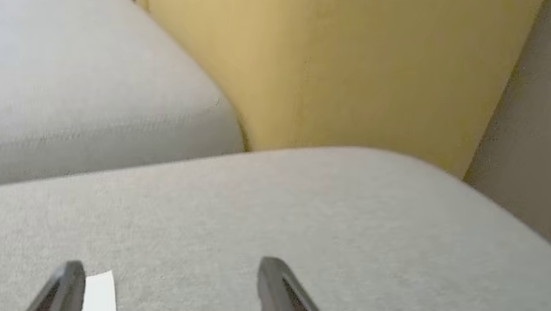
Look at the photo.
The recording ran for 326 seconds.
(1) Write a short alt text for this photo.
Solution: A close view from a gripper of soft grey upholstery with a yellow padded surface behind it.
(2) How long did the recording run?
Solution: 326 seconds
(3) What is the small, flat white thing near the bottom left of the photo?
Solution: It looks like a small piece of white paper or a tag, though only part of it can be seen.
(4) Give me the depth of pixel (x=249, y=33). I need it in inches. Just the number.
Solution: 23.9
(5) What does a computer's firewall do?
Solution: It filters network traffic.
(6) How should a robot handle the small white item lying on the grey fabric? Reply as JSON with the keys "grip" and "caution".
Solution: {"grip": "pinch it lightly by an edge", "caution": "avoid pressing hard into or snagging the fabric"}
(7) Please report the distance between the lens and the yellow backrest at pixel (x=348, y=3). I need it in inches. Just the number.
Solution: 19.8
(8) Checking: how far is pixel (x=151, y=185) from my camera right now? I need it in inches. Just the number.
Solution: 13.5
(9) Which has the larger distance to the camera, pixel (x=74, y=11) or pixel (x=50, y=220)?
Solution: pixel (x=74, y=11)
